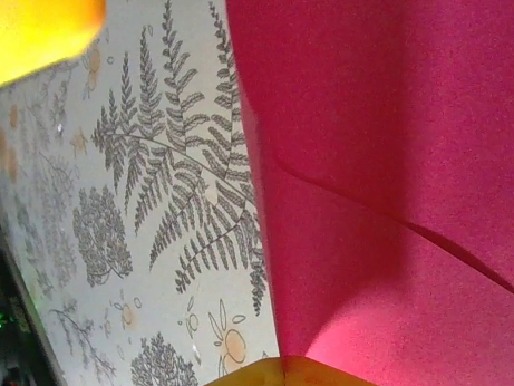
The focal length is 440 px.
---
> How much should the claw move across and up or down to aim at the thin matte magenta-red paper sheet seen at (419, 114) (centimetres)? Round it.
3 cm to the right / 5 cm up
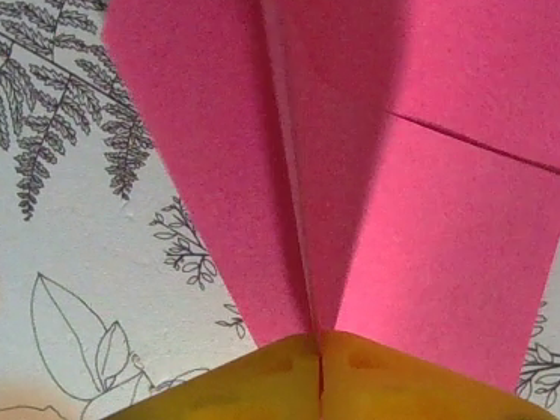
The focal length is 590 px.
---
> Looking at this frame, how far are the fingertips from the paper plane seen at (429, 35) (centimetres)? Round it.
6 cm
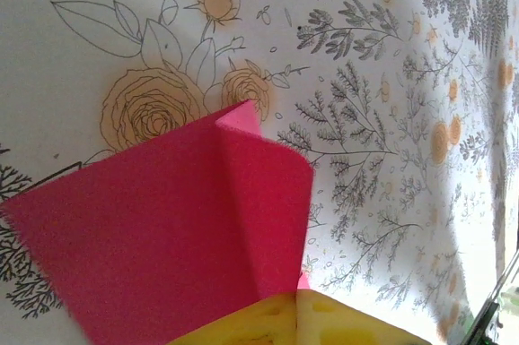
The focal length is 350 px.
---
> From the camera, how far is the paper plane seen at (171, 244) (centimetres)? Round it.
12 cm
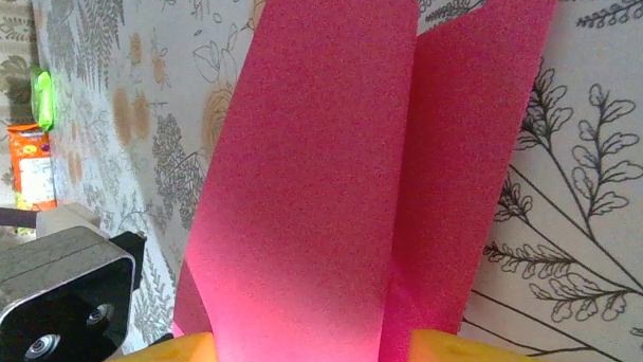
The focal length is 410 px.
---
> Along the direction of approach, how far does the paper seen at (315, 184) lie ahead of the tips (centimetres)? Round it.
1 cm
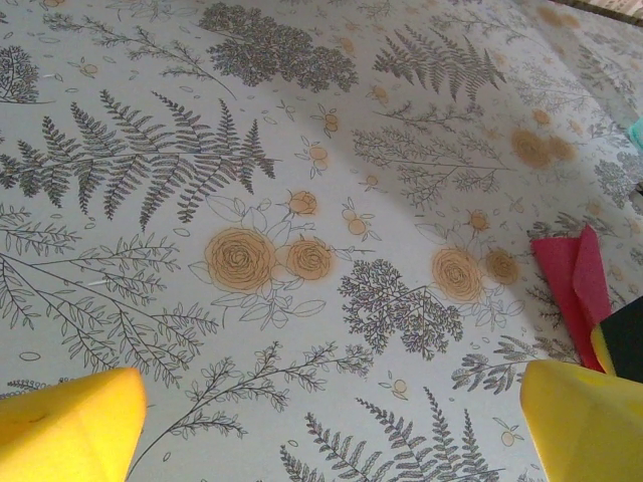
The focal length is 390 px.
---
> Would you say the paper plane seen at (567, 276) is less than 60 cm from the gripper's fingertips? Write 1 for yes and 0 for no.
1
